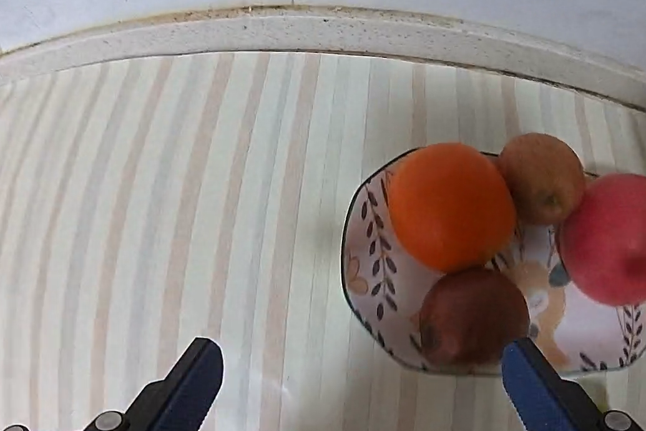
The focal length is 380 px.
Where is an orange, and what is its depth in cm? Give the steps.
Location: (452, 216)
Endpoints: (435, 145), (467, 267)
Size in pixels = √((467 − 435)² + (267 − 145)²) = 126 px
Actual size ≈ 7.4 cm
Depth = focal length × actual size ÷ size in pixels = 380 × 7.4 ÷ 126 = 22.3 cm
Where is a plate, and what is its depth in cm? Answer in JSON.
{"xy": [581, 334], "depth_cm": 25.6}
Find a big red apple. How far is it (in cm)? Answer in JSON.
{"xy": [623, 238], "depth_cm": 20.3}
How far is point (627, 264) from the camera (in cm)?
20.3
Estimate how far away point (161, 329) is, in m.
0.251
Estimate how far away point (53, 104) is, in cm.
29.7
